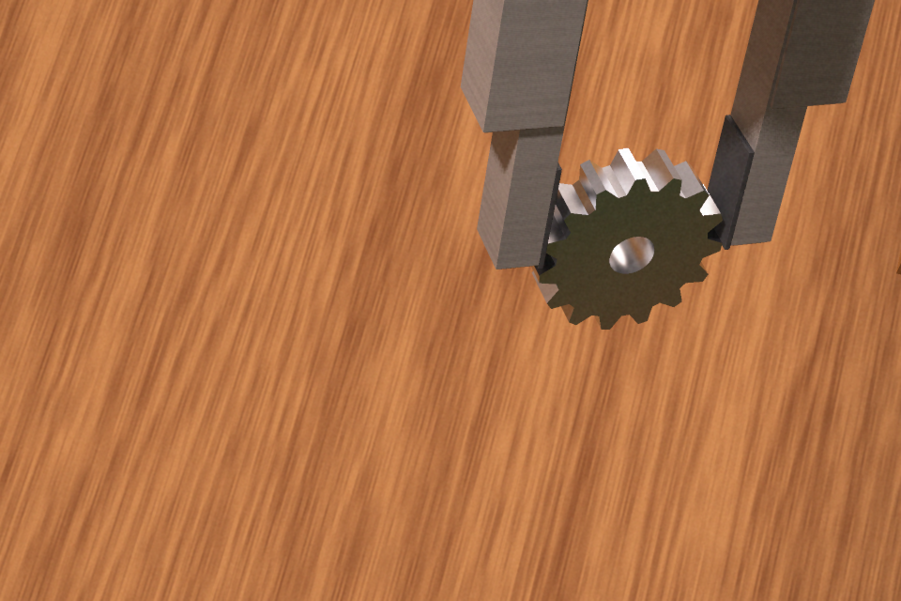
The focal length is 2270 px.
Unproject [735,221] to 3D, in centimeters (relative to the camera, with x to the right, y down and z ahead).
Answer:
(8.2, -2.3, 65.5)

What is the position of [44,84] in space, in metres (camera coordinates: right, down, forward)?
(-0.371, -0.197, 2.071)

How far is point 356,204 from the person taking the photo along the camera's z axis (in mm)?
2025

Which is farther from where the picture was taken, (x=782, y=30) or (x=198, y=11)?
(x=198, y=11)

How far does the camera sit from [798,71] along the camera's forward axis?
0.62 metres

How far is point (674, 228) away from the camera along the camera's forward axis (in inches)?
25.69

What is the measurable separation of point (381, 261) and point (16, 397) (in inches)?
13.32

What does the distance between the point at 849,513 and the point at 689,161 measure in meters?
0.35

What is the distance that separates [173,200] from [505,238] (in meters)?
1.42

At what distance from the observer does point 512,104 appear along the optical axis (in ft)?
1.97

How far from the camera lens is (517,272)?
78.75 inches

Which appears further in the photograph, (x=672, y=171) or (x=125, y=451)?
(x=125, y=451)

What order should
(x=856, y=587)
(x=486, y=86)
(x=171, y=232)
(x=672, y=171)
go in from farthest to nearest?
(x=171, y=232)
(x=856, y=587)
(x=672, y=171)
(x=486, y=86)

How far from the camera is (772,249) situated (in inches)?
79.10

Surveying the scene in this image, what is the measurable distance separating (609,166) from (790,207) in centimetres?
140.2

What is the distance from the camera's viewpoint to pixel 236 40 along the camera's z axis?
2088mm

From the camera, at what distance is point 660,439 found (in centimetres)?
194.1
